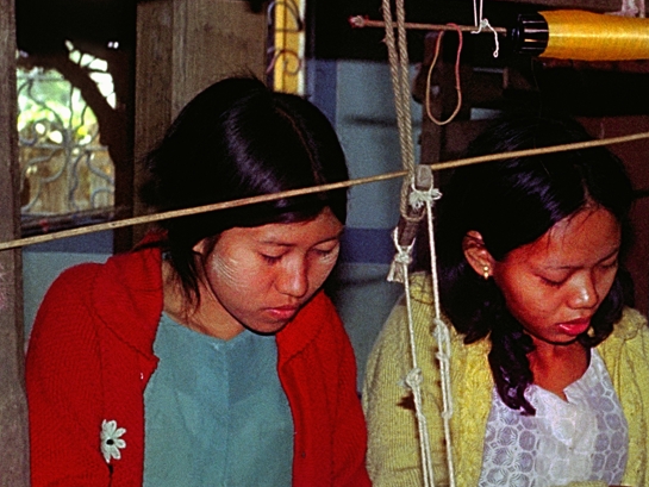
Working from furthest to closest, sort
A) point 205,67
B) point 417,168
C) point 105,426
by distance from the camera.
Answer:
1. point 205,67
2. point 105,426
3. point 417,168

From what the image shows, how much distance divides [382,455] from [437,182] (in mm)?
1480

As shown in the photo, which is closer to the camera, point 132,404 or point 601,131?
point 132,404

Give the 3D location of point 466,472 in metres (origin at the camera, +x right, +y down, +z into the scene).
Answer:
(0.27, 0.43, 2.98)

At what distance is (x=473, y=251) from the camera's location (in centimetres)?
310

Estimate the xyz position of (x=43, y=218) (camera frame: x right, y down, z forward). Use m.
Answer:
(-1.18, -0.10, 6.58)

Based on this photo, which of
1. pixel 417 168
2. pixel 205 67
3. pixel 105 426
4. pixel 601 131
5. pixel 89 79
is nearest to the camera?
pixel 417 168

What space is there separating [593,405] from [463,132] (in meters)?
1.36

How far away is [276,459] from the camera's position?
304 centimetres

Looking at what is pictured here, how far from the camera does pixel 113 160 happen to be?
6.73 metres

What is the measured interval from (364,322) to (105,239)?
4.08ft

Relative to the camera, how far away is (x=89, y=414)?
279cm

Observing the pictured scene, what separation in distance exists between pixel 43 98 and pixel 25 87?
101 mm

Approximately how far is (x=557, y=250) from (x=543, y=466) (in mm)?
439

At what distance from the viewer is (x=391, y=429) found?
2.92 metres

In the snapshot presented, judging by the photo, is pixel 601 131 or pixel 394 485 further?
pixel 601 131

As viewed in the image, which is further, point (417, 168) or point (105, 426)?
point (105, 426)

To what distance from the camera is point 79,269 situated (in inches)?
116

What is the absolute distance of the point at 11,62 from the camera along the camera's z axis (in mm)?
2007

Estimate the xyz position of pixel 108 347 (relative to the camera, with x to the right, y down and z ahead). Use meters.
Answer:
(-0.39, 0.19, 2.86)

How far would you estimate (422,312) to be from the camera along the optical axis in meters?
3.02

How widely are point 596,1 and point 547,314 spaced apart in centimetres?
65

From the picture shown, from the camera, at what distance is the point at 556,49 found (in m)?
2.37
